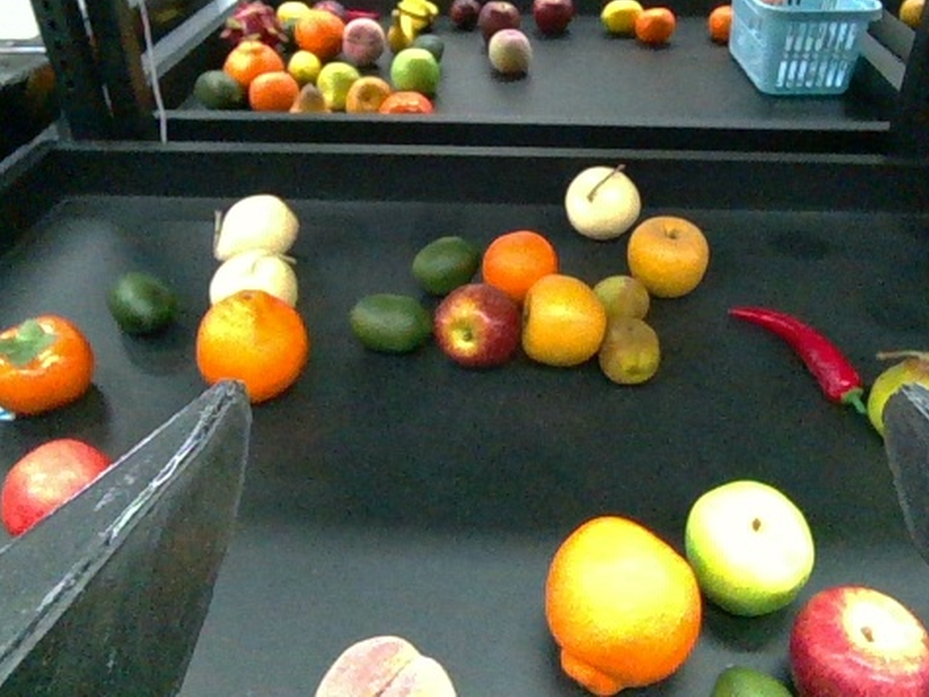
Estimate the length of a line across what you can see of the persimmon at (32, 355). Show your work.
Physical size ~ 8.1 cm
Endpoints: (22, 323), (51, 410)
Size in the image = sqrt((51 - 22)**2 + (410 - 323)**2) = 92 px
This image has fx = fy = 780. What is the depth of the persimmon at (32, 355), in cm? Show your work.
Depth = focal length * physical size / size in the image = 780 * 8.1 / 92 = 68.7 cm
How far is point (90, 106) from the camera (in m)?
1.002
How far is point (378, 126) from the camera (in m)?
1.094
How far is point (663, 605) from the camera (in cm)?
46.0
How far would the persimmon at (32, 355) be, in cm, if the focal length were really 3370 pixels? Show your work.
Depth = focal length * physical size / size in the image = 3370 * 8.1 / 92 = 296.7 cm
